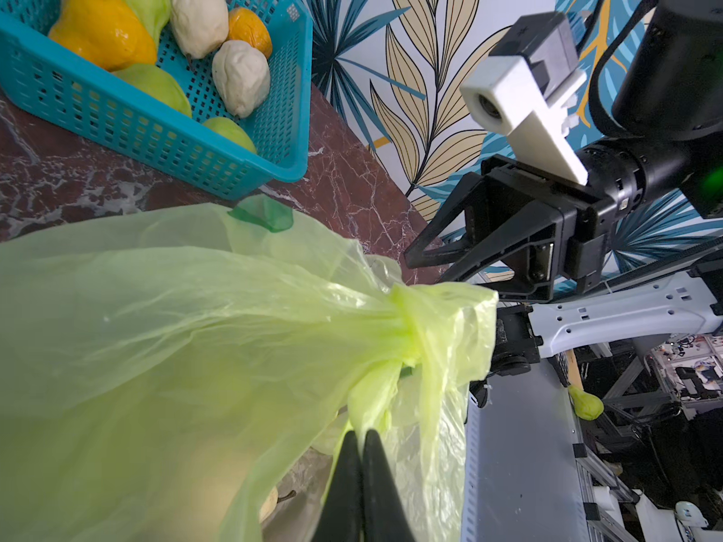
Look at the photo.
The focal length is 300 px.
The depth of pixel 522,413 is 64.4 cm.
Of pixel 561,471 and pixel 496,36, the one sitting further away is pixel 561,471.
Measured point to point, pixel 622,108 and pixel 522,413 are 61.1 cm apart.
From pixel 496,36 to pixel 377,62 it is 21.2 cm.
